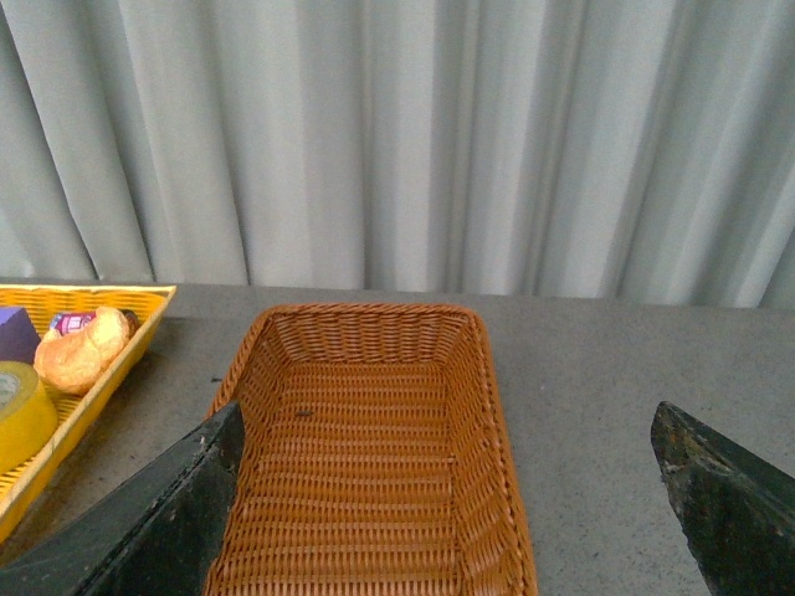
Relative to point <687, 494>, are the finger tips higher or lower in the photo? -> higher
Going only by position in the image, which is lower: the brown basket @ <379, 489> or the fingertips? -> the brown basket @ <379, 489>
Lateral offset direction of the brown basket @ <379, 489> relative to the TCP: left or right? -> left
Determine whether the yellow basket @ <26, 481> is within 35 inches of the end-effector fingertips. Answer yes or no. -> yes
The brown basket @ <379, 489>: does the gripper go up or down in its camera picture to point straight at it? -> down
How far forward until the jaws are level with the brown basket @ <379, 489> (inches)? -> ~7.9 inches
